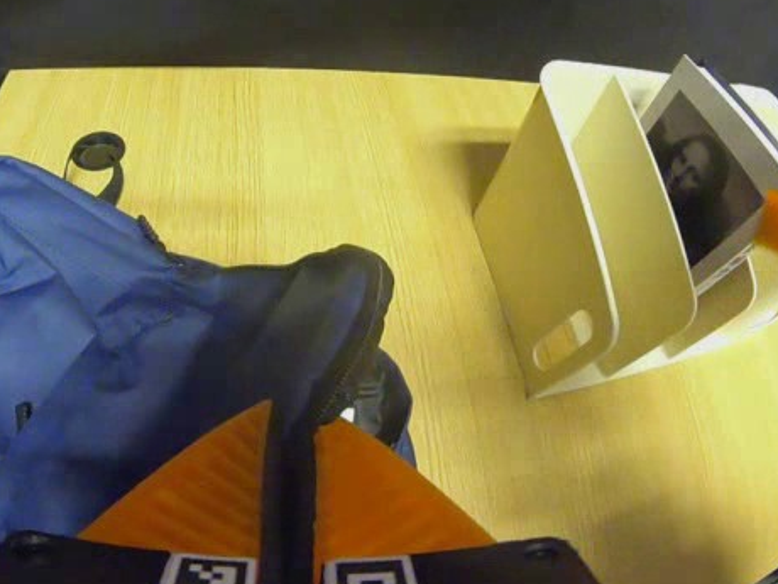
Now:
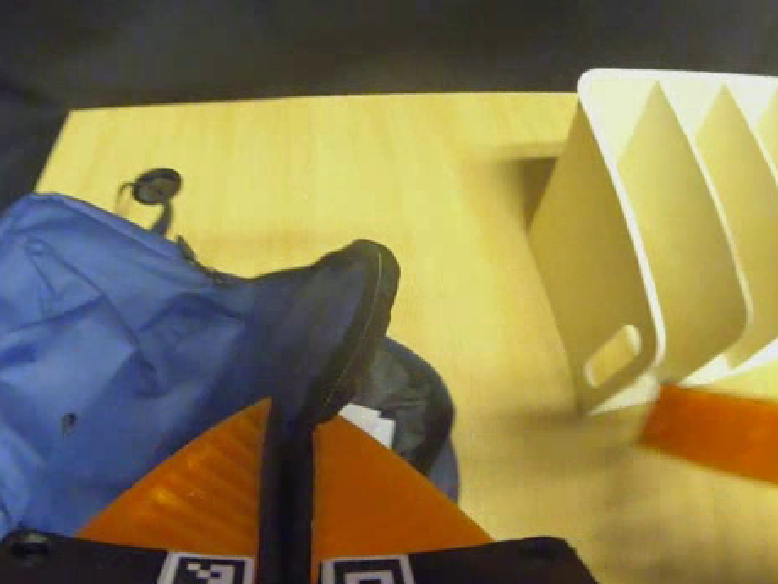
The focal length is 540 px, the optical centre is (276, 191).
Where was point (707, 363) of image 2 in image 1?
[648, 351]
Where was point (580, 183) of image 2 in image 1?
[534, 172]
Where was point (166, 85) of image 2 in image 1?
[113, 49]
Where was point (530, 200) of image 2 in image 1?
[477, 184]
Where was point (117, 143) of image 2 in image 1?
[57, 104]
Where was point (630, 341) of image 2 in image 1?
[576, 327]
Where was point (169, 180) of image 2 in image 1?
[112, 145]
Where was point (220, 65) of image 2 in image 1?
[171, 31]
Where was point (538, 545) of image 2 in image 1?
on the gripper
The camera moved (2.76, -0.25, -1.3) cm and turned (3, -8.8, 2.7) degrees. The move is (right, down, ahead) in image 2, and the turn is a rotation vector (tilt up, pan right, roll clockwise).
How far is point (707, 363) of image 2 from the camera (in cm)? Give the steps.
Match in image 1: (648, 351)
Lens distortion: too large to triangulate
Depth ≈ 29.3 cm
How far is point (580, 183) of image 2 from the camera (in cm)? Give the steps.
Match in image 1: (534, 172)
Lens distortion: too large to triangulate
Depth ≈ 37.9 cm
